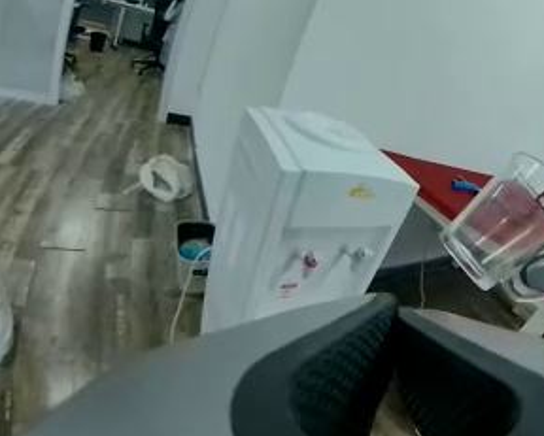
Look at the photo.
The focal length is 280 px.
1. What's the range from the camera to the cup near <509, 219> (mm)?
Roughly 166 mm.
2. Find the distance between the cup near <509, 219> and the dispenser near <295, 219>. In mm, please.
Roughly 314 mm.
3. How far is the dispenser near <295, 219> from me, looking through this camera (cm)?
Roughly 44.7 cm.
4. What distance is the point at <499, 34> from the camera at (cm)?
Roughly 76.9 cm.
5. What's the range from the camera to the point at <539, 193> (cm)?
Roughly 14.2 cm.
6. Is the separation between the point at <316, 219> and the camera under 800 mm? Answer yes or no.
Yes.
